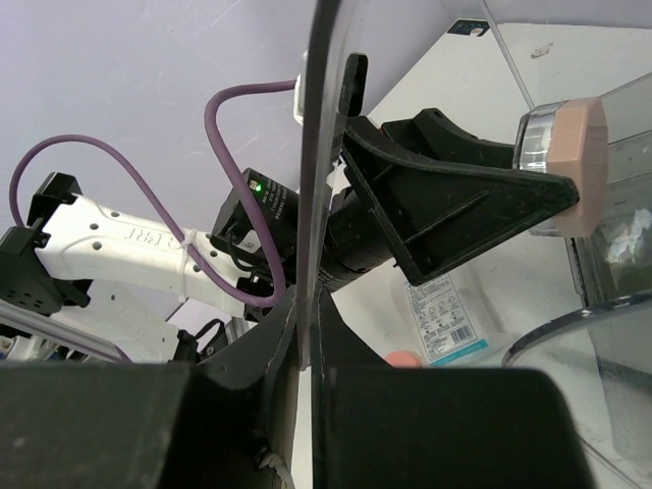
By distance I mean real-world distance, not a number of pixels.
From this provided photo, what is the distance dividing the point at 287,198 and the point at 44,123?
0.61 meters

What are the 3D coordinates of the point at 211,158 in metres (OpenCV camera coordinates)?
(-0.230, -0.185, 0.797)

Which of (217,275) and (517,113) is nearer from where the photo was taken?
(217,275)

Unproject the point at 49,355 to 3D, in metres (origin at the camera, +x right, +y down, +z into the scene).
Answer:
(-0.821, 0.309, 1.169)

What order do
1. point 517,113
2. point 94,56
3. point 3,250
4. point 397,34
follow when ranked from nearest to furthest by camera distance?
1. point 3,250
2. point 517,113
3. point 94,56
4. point 397,34

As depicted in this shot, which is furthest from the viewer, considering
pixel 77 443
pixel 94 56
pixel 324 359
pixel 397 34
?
pixel 397 34

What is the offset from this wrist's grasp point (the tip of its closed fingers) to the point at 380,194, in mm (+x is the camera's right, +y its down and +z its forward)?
(36, -47, 68)

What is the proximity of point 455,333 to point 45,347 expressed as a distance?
1246 millimetres

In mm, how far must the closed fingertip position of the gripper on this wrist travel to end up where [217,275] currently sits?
198

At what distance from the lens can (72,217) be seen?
33.6 centimetres

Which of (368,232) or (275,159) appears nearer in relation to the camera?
(368,232)

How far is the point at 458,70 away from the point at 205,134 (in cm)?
48.3

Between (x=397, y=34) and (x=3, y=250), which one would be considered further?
(x=397, y=34)

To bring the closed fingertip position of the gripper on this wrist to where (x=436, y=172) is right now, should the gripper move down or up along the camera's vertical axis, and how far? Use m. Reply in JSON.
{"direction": "up", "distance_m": 0.056}

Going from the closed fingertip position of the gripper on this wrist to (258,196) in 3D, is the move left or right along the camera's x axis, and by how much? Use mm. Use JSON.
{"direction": "left", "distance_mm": 39}

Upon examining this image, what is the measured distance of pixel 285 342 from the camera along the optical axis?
3.87 inches

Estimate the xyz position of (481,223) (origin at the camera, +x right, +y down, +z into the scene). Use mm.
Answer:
(76, -13, 195)

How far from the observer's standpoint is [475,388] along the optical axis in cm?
3.3

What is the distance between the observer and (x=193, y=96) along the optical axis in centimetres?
72.7

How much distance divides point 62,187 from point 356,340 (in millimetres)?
359

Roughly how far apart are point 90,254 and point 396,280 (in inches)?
14.35

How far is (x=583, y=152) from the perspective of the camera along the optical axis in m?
0.17

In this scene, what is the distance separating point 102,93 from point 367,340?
2.482ft

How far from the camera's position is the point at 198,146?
0.78 metres

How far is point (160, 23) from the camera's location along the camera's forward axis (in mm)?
652

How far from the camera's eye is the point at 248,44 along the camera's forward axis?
2.344 feet

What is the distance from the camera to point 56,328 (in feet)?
2.65
